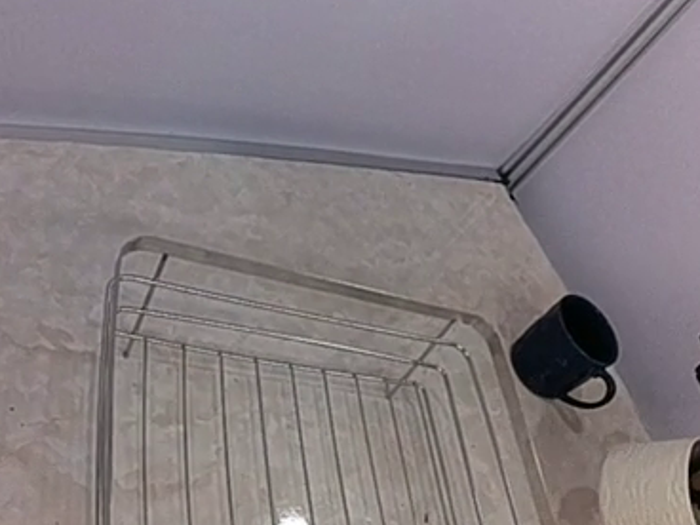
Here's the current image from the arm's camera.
which nearer point (565, 390) vs point (206, 12) ... point (206, 12)
point (257, 82) observed depth ... 26in
real distance point (206, 12) to point (565, 390) ... 21in
estimated depth of point (244, 25) ... 23in
nearer of point (120, 290) and point (558, 427) ... point (120, 290)
depth of point (484, 345) ... 28in
point (558, 427)–point (484, 345) distance ... 5in
